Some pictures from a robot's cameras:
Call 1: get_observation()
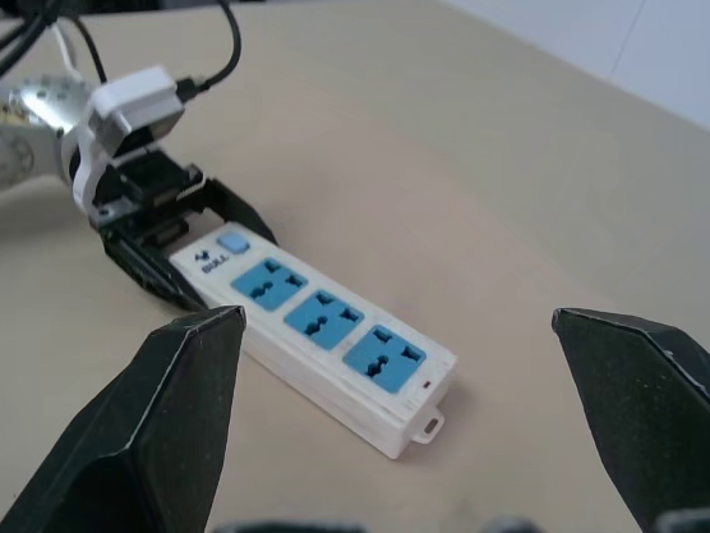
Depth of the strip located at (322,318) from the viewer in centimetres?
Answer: About 28.2 centimetres
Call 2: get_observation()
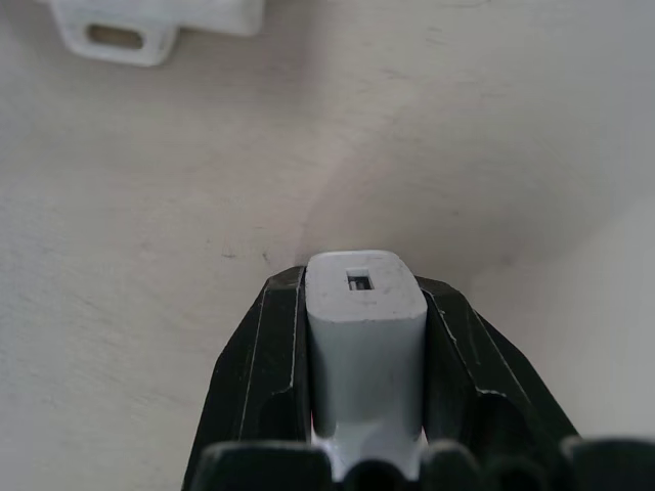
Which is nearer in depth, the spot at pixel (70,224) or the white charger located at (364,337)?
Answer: The white charger located at (364,337)
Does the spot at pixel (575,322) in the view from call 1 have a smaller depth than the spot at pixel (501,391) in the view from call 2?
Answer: Nope
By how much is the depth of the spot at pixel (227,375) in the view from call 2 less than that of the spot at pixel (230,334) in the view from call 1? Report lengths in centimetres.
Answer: 3.3 centimetres
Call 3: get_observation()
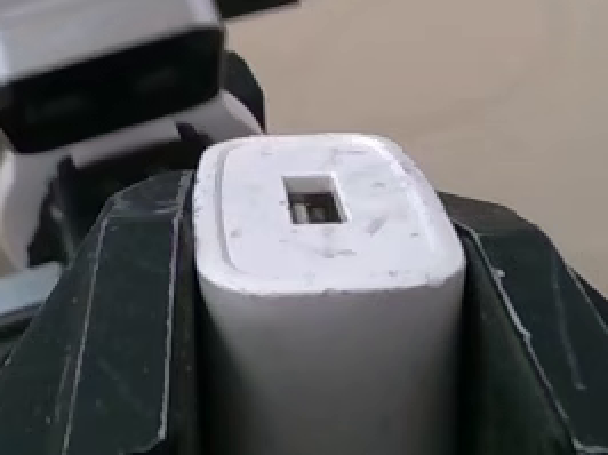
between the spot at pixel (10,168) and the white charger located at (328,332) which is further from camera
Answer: The spot at pixel (10,168)
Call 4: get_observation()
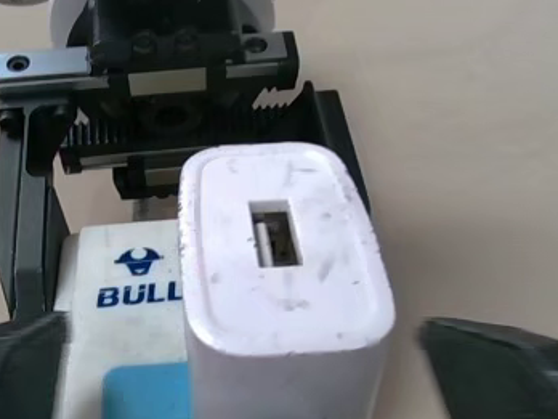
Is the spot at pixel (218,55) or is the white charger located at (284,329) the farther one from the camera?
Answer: The spot at pixel (218,55)
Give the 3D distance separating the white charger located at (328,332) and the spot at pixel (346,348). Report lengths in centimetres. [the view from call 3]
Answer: About 0.2 centimetres
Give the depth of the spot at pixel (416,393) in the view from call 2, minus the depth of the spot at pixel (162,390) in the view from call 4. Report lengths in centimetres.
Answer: -3.3 centimetres
